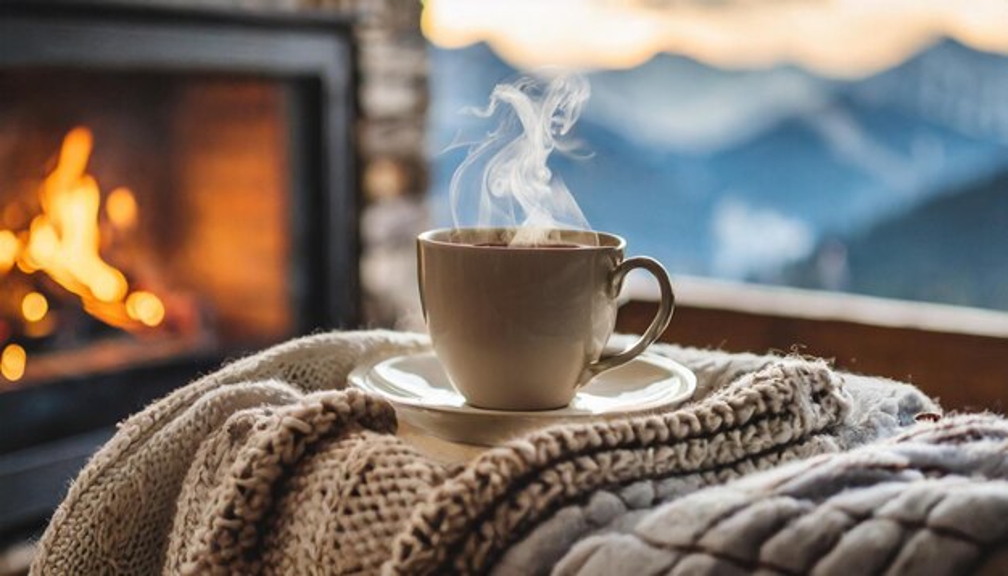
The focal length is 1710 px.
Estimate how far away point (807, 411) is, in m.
0.651
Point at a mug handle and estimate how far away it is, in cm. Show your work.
Position in the image: (654, 324)
Edges: (580, 386), (660, 264)
Span in the image = sqrt((660 - 580)**2 + (386 - 264)**2) = 146 px
Real span ~ 6.4 cm
Depth = focal length * real span / span in the image = 1710 * 6.4 / 146 = 75.0 cm
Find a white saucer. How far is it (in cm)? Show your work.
Position in the image: (498, 427)
Edges: (353, 385), (691, 394)
Span in the image = sqrt((691 - 353)**2 + (394 - 385)**2) = 338 px
Real span ~ 14.5 cm
Depth = focal length * real span / span in the image = 1710 * 14.5 / 338 = 73.4 cm
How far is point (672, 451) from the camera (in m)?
0.609
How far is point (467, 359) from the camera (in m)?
0.721
